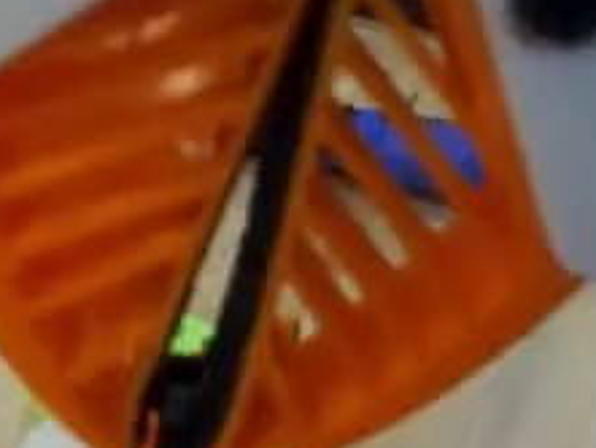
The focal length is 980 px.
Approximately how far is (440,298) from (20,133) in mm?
58

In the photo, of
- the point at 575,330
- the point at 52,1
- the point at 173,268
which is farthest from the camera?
the point at 575,330

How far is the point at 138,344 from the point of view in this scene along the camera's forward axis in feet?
0.442

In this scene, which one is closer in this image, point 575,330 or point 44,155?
point 44,155

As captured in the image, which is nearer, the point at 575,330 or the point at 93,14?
the point at 93,14

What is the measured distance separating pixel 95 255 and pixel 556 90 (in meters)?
0.060

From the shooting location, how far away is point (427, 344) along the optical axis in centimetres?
13.3

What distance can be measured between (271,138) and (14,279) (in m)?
0.036

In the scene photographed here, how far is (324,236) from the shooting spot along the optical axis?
0.127 m

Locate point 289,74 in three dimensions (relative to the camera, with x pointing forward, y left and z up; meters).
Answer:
(0.119, 0.001, 0.018)

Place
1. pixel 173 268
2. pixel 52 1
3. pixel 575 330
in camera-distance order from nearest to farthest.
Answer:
1. pixel 52 1
2. pixel 173 268
3. pixel 575 330

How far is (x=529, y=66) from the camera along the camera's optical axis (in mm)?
108

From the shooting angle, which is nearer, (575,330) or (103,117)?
(103,117)

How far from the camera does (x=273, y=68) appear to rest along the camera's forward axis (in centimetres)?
11.7

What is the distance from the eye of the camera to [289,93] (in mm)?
121

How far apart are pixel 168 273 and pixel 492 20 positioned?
0.053 meters

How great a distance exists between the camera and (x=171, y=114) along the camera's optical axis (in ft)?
0.390

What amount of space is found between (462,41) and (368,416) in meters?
0.055

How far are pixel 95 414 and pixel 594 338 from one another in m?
0.377

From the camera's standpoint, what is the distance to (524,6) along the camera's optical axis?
10.4 cm

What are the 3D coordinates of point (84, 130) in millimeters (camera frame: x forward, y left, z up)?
(118, 25, 11)

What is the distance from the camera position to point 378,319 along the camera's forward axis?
133 millimetres

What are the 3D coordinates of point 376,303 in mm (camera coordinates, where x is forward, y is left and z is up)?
(132, -11, -11)
